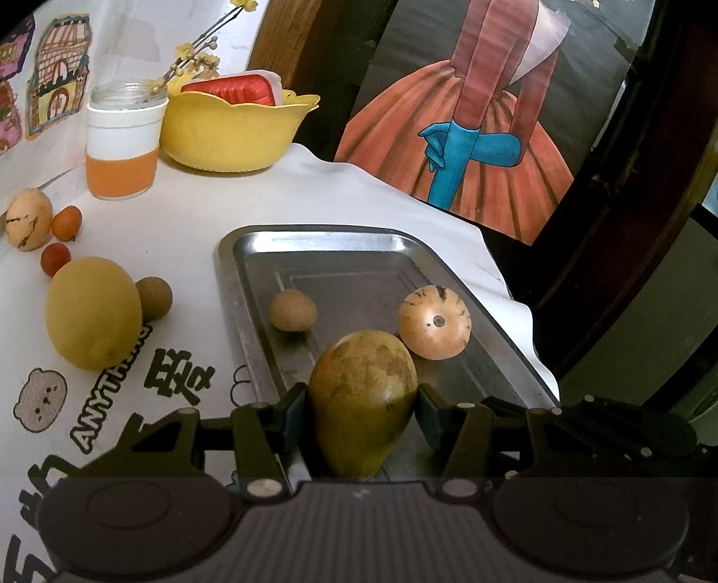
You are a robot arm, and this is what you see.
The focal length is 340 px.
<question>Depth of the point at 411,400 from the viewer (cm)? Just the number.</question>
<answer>13.8</answer>
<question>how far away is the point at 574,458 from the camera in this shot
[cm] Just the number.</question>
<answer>6.2</answer>
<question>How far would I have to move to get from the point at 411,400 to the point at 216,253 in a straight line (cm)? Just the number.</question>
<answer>19.2</answer>
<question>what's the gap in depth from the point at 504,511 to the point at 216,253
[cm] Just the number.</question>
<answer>19.6</answer>
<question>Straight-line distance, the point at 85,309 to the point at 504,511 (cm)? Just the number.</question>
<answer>16.9</answer>
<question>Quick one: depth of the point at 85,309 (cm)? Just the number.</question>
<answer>11.3</answer>
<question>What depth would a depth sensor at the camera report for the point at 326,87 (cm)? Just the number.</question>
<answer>60.0</answer>
